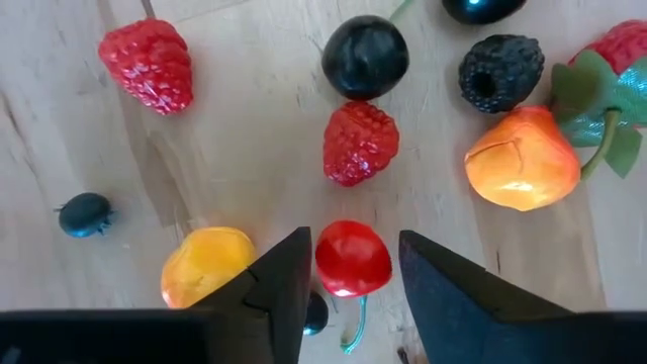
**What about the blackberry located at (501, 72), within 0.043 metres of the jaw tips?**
no

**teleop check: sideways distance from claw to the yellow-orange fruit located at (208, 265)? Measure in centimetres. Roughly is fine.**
left by 4 centimetres

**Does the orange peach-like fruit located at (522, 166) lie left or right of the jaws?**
right

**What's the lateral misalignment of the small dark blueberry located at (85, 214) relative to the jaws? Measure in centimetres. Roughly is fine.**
left by 9 centimetres

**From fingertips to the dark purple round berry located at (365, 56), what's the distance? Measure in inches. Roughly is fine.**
around 2 inches

